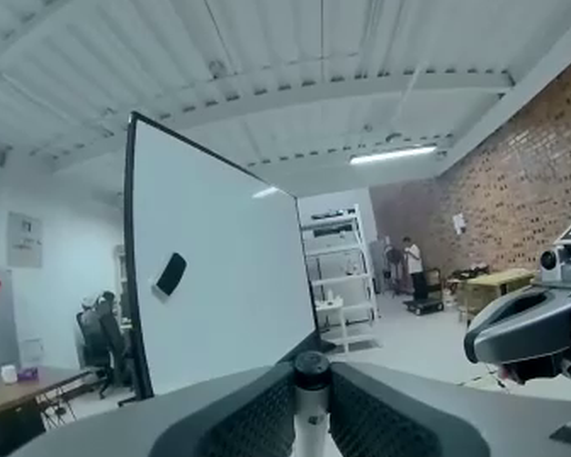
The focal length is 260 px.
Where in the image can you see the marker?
(308, 435)

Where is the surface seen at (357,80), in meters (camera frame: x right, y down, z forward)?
(0.686, -1.468, 2.261)

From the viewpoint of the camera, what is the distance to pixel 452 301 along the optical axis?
3831mm

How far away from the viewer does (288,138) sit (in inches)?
133.11

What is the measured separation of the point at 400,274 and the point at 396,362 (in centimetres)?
246.6

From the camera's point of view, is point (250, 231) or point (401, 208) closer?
point (250, 231)

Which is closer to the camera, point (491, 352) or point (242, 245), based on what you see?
point (491, 352)

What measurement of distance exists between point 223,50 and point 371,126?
2191 millimetres

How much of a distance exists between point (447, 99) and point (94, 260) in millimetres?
5218

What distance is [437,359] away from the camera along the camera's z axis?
7.553 ft

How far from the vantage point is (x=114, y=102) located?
2124 mm

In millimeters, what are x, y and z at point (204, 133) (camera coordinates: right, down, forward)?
(-978, -1137, 2947)

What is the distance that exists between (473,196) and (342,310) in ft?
8.426

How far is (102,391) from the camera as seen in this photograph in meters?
2.502

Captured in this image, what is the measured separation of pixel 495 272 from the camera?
2.857 meters

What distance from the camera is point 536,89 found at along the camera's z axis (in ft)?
5.558

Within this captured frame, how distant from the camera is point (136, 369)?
51.6 cm

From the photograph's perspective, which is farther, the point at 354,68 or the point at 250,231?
the point at 354,68
